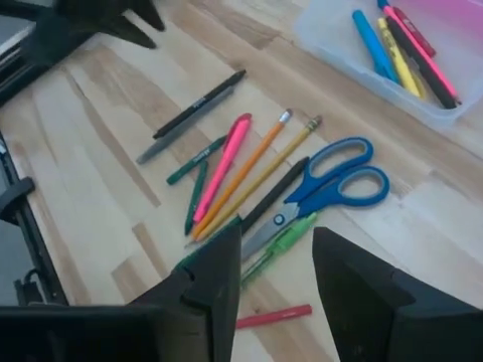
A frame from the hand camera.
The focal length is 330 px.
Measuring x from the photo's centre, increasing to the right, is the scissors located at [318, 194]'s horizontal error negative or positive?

Positive.

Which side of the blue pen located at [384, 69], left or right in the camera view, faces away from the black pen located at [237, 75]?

Right.

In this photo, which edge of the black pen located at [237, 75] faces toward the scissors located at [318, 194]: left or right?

Right.

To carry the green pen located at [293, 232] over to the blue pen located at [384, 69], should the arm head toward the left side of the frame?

No.

